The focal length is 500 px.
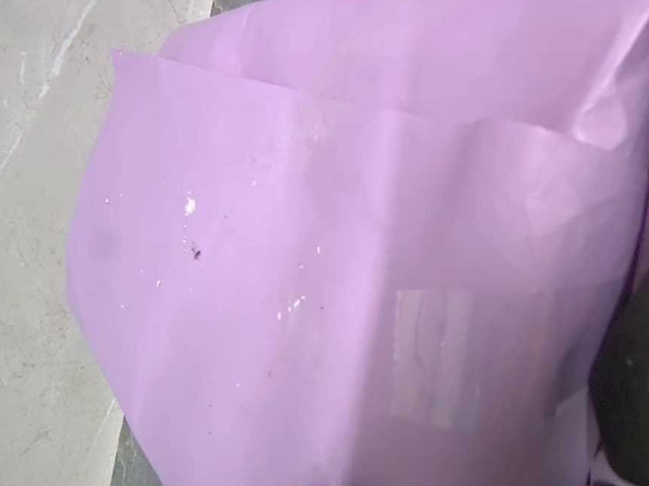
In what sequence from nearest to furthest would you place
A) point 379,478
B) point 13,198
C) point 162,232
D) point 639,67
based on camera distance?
point 639,67
point 379,478
point 162,232
point 13,198

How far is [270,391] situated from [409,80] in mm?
69

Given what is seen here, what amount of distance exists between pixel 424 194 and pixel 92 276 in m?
0.168

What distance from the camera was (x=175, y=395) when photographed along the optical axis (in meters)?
0.155

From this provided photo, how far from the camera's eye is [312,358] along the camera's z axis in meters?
0.106

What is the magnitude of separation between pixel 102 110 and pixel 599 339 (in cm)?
40.9

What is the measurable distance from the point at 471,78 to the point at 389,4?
0.116ft

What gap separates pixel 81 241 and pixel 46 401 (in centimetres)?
22.1

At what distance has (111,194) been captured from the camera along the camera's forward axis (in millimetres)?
217

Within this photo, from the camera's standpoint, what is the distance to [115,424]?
42.4 centimetres

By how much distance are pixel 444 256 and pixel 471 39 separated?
0.125 feet

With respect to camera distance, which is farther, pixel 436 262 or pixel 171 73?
pixel 171 73

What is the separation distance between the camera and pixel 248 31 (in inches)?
6.42

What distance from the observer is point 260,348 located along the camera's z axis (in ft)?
0.405

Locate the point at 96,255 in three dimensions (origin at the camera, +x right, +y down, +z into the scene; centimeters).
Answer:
(-8.1, 0.4, 21.9)

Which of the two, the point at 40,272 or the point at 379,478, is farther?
the point at 40,272

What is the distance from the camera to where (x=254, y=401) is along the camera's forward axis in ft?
0.400

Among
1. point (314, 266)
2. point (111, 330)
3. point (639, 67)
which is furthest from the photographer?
point (111, 330)

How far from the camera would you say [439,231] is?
8.2 cm

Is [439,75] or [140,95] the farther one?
[140,95]

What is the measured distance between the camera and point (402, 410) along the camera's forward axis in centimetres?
8.4

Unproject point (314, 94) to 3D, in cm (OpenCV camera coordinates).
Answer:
(-0.1, -3.3, 12.3)

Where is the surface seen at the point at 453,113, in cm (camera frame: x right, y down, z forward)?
(2.3, -2.2, 8.6)
